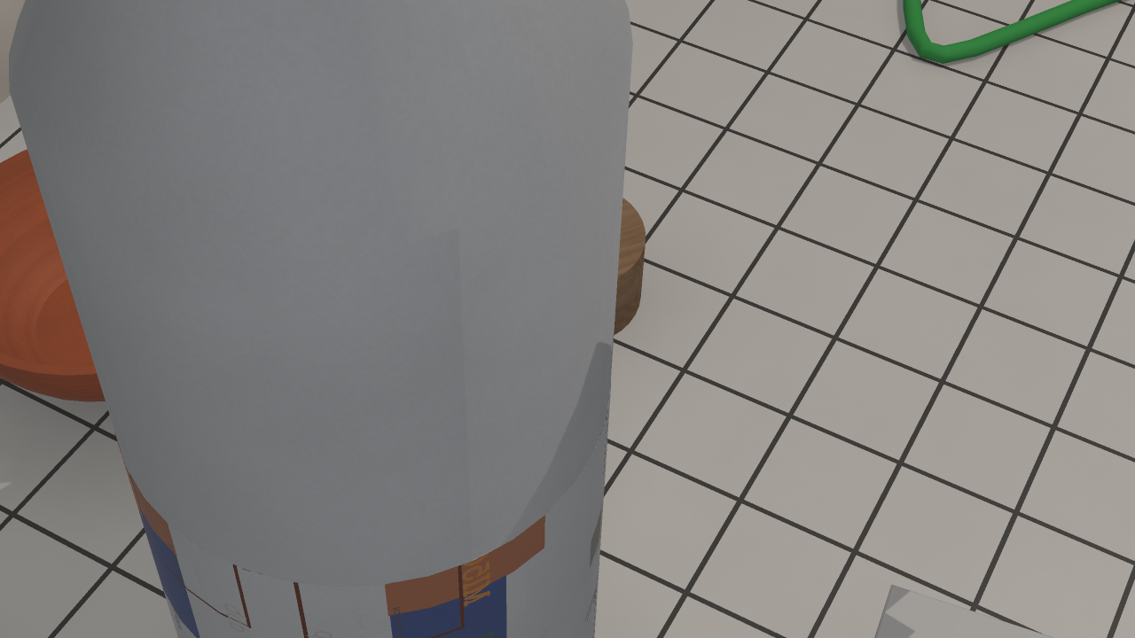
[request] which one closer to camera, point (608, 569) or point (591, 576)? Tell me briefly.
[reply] point (591, 576)
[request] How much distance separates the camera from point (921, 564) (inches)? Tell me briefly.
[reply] It's 18 in away.
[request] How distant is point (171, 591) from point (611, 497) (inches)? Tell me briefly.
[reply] Estimated: 7 in.
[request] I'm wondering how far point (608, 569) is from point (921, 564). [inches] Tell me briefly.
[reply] Estimated: 3 in.
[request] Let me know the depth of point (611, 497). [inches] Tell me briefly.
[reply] 18 in from the camera.
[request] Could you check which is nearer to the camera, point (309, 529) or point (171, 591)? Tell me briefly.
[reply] Going with point (309, 529).
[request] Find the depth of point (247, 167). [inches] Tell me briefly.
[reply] 8 in.
